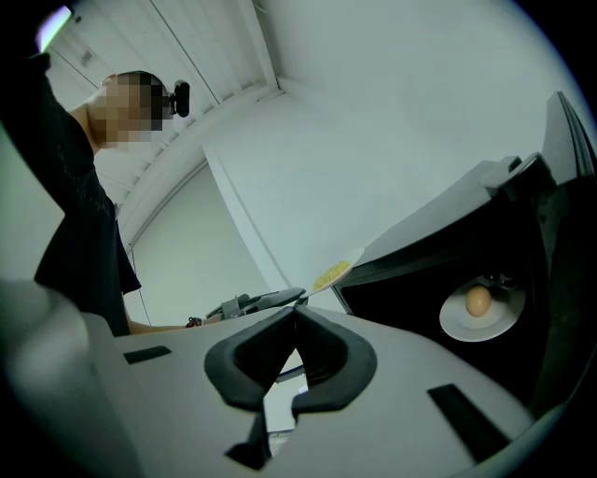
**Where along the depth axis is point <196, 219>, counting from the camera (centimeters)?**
115.3

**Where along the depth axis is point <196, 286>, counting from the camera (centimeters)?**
104.5

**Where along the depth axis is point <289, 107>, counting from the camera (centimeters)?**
101.7

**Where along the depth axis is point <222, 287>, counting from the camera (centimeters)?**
100.5

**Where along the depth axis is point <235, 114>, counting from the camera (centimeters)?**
112.0

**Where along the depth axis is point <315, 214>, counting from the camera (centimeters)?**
80.5

